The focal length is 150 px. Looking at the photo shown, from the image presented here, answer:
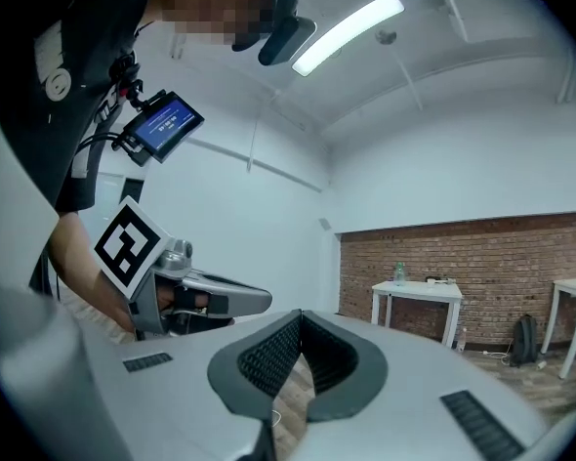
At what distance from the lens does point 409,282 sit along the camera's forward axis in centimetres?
128.6

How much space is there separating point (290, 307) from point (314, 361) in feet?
6.574

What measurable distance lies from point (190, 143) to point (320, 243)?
7.131ft

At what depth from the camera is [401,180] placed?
59.49 inches

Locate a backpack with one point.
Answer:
[522,338]

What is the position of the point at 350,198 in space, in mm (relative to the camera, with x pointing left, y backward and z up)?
(-953, -2118, 493)

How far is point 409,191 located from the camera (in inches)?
56.06

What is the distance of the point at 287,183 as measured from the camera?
203.1 cm

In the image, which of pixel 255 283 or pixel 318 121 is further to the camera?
pixel 318 121

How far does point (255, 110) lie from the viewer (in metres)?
1.805

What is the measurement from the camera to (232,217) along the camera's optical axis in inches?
61.50

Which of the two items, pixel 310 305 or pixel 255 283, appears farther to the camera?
pixel 310 305

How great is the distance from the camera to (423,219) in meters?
1.272

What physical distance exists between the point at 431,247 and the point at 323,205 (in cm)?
166.3

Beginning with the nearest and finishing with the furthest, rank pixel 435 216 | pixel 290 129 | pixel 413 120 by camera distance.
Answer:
1. pixel 435 216
2. pixel 413 120
3. pixel 290 129

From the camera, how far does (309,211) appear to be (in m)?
2.224

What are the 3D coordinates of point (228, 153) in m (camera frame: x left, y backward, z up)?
(0.694, -1.585, 0.894)

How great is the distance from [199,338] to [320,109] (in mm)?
2855
